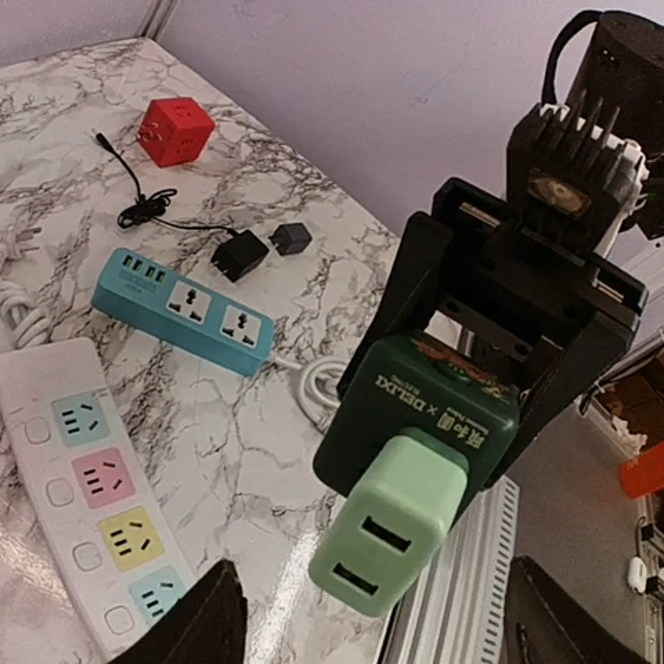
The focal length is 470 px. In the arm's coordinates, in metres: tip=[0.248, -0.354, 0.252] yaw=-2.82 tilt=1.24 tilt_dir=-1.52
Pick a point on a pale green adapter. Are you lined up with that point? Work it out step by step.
Pale green adapter: pixel (396, 518)
Going straight down, the gripper lands at: (147, 624)
Gap right in the picture: about 0.004 m
Gap up in the picture: about 0.016 m
Picture right, in the arm's axes = (cos(yaw), sin(yaw)) = (cos(-2.82), sin(-2.82)) = (-0.949, -0.316)
Picture up, in the arm's axes = (-sin(yaw), cos(yaw)) = (0.316, -0.949)
Move = gap right * picture right + gap up * picture up = 0.004 * (-0.949, -0.316) + 0.016 * (0.316, -0.949) = (0.001, -0.016) m
Target = tip + move = (0.248, -0.354) + (0.001, -0.016) = (0.249, -0.370) m
Length of the move = sqrt(0.001^2 + (-0.016)^2) = 0.016 m
Lined up (within 0.02 m)? 0.016 < 0.02, so yes
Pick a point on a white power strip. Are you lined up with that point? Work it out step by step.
White power strip: pixel (126, 573)
Going straight down, the gripper lands at: (147, 624)
Gap right in the picture: about -0.024 m
Gap up in the picture: about 0.026 m
Picture right, in the arm's axes = (cos(yaw), sin(yaw)) = (cos(-2.82), sin(-2.82)) = (-0.949, -0.316)
Picture up, in the arm's axes = (-sin(yaw), cos(yaw)) = (0.316, -0.949)
Move = gap right * picture right + gap up * picture up = -0.024 * (-0.949, -0.316) + 0.026 * (0.316, -0.949) = (0.031, -0.017) m
Target = tip + move = (0.248, -0.354) + (0.031, -0.017) = (0.279, -0.371) m
Length of the move = sqrt(0.031^2 + (-0.017)^2) = 0.035 m
Lined up (within 0.02 m)? 0.035 >= 0.02, so no
